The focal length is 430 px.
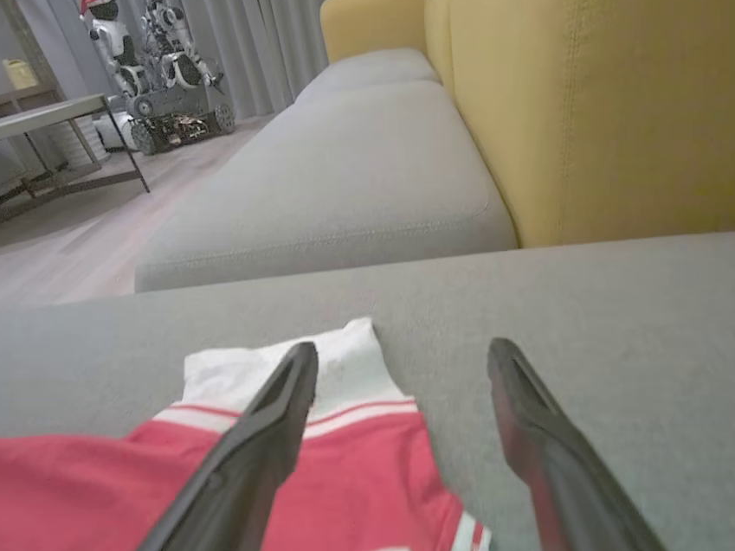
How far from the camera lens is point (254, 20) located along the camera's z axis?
3.446 metres

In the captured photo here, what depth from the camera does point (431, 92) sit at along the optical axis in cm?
123.9

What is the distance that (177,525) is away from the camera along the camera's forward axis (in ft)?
0.194

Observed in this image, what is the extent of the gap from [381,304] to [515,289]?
0.105m

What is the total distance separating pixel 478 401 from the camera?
9.05 inches

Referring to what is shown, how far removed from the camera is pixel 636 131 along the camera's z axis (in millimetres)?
428

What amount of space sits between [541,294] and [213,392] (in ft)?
0.786

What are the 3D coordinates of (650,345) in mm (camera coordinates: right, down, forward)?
(173, 42, 245)

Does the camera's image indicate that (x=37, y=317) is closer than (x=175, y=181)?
Yes

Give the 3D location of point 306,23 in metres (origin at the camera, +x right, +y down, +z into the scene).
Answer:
(-0.453, -1.900, 3.446)

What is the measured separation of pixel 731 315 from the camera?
0.256 meters

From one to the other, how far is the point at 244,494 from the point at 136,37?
13.606ft

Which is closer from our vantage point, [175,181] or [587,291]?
[587,291]

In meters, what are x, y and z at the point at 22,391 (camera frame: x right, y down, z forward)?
(-0.266, 0.089, 0.332)

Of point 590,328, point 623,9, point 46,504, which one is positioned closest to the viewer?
point 46,504

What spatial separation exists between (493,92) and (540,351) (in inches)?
22.51

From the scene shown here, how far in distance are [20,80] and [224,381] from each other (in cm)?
336.2

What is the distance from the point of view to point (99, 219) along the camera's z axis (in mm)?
2065

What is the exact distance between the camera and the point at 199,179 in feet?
7.723

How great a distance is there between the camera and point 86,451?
8.75 inches

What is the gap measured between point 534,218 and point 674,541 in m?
0.444

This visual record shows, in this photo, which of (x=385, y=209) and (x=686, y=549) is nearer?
(x=686, y=549)

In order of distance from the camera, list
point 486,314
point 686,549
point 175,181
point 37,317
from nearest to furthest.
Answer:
point 686,549
point 486,314
point 37,317
point 175,181
